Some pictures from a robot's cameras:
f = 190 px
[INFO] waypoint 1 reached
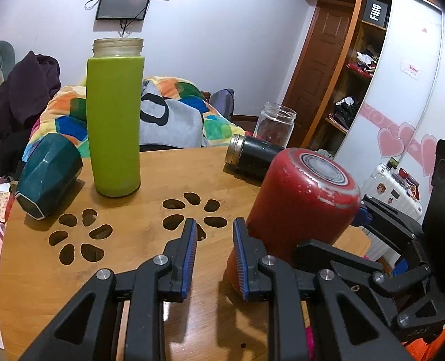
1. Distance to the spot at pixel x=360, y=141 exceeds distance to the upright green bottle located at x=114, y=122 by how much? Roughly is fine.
96 cm
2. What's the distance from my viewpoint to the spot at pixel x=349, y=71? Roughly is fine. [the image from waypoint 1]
114 cm
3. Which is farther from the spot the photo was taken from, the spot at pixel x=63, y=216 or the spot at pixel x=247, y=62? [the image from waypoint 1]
the spot at pixel x=247, y=62
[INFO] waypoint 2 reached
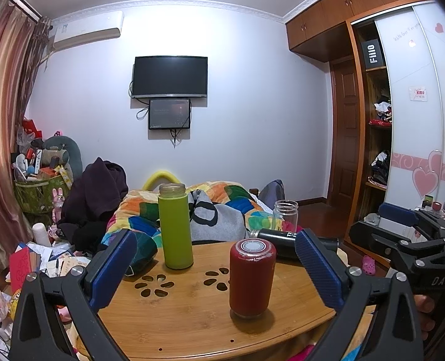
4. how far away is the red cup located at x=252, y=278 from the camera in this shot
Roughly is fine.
21 cm
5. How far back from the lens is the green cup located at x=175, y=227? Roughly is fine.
36 cm
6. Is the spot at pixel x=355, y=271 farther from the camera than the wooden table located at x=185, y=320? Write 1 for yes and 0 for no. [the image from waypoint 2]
0
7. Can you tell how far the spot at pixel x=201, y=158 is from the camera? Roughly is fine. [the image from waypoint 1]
34 cm
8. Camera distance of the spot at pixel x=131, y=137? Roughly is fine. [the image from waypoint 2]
170 cm
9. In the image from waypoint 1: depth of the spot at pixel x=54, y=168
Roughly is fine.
15 cm
